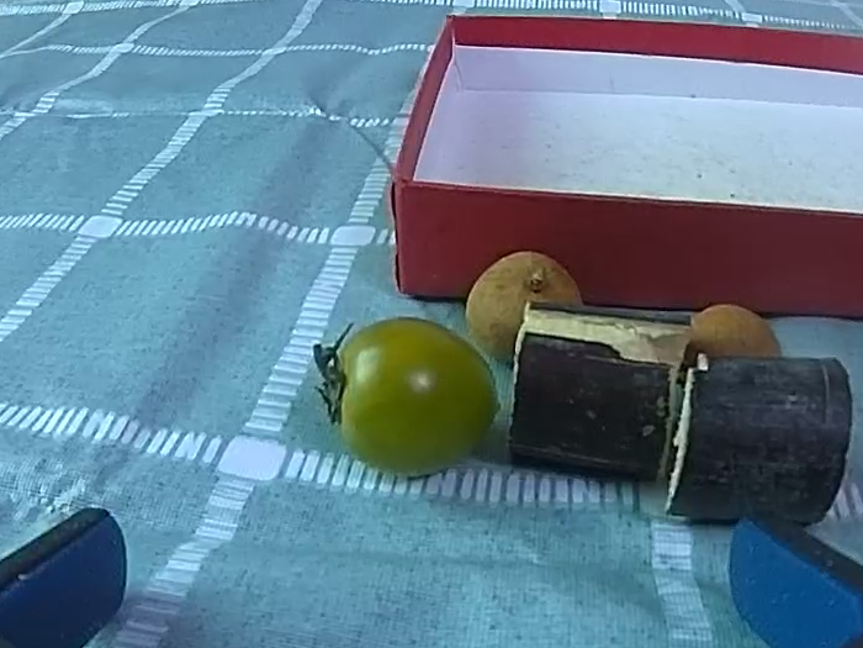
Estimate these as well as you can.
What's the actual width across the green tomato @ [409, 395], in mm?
Something like 33 mm.

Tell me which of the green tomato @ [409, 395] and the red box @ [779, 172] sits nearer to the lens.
The green tomato sits closer.

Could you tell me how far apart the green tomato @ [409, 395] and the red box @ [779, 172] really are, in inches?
Around 8.1 in, point to point.

